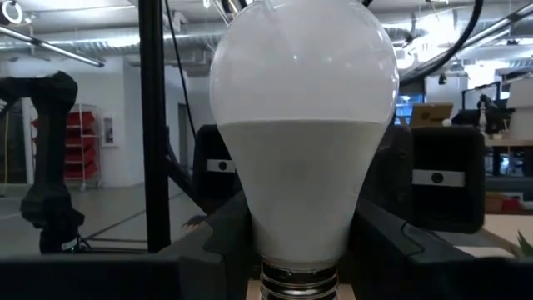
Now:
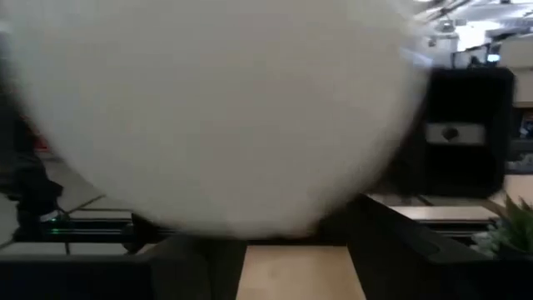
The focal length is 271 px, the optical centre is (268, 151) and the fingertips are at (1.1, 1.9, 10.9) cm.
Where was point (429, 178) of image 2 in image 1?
[421, 214]
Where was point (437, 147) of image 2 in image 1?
[425, 186]
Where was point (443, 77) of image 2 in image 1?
[424, 135]
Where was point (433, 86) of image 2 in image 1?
[417, 140]
